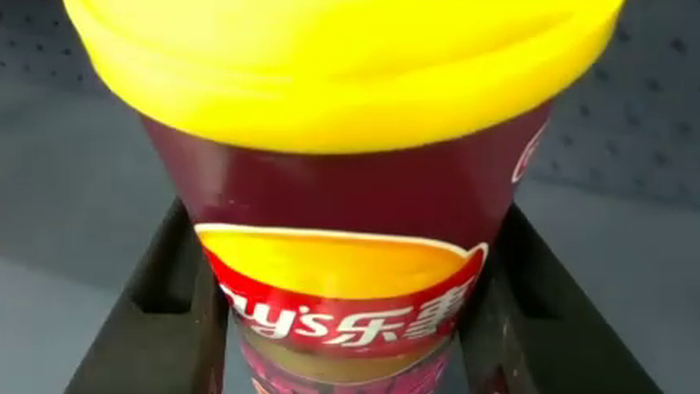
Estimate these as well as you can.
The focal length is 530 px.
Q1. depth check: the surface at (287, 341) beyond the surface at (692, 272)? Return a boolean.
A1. False

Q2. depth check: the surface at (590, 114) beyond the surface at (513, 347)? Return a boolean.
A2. True

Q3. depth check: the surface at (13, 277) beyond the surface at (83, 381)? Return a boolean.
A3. True

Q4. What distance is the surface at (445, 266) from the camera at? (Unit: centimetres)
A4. It's 7.5 cm away.

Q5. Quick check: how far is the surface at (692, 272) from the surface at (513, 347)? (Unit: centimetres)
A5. Close to 30.1 cm.

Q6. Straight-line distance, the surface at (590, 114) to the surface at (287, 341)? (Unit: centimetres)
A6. Around 28.9 cm.

